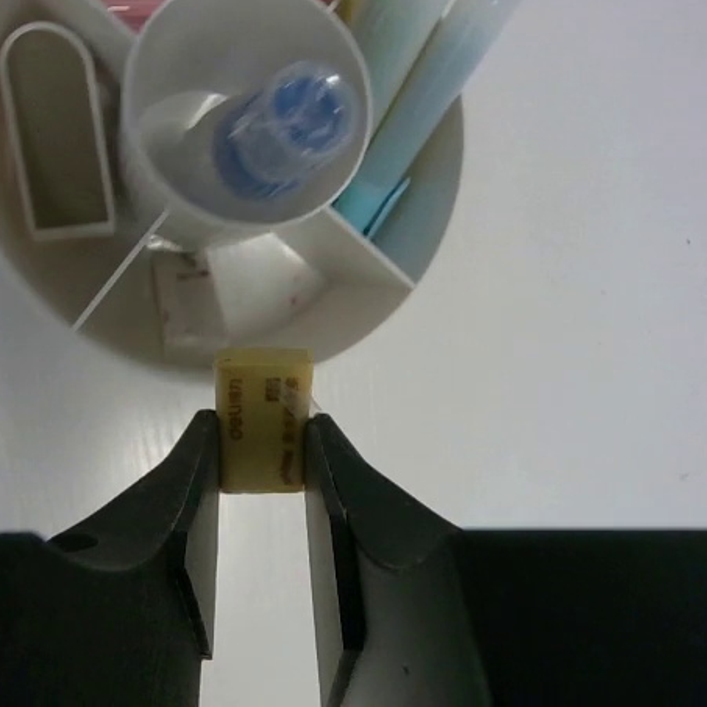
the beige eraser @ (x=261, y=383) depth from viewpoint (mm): 140
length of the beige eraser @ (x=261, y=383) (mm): 35
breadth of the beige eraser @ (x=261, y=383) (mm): 20
